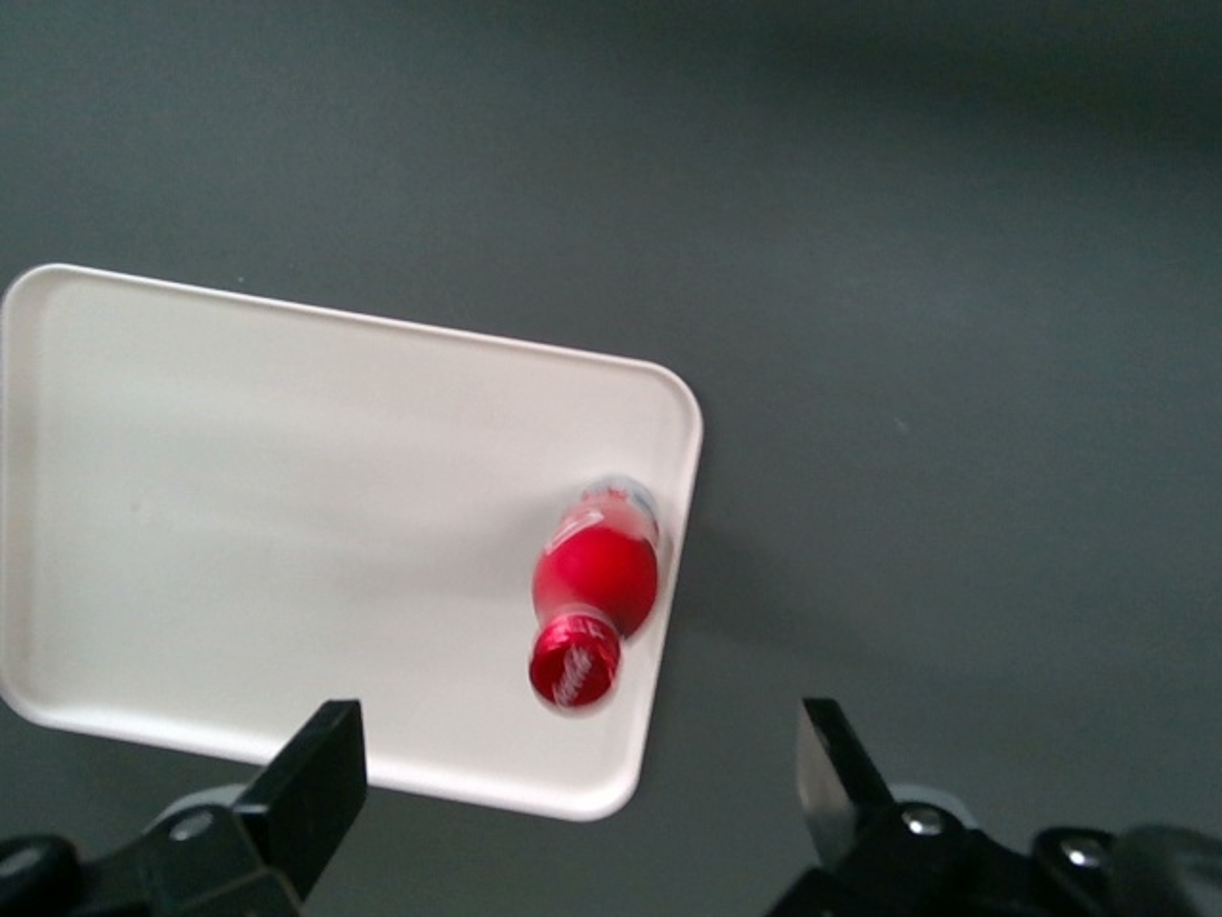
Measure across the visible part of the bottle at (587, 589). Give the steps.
Physical size ≈ 5.1 cm
Edge pixels: (536, 562), (645, 619)
Size in the image = √((645 − 536)² + (619 − 562)²) = 123 px
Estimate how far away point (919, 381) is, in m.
0.39
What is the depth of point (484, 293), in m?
0.39
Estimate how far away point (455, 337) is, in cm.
39.1
